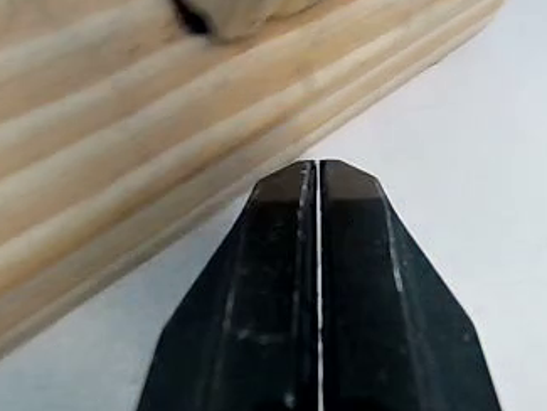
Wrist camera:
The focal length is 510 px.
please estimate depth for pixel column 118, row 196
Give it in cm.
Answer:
About 8.7 cm
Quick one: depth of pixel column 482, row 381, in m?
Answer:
About 0.058 m
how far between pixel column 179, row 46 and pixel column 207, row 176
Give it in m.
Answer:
About 0.024 m
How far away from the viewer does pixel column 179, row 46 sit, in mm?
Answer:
About 92 mm
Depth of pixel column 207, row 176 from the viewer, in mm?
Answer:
About 95 mm
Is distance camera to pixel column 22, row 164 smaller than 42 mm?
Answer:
No
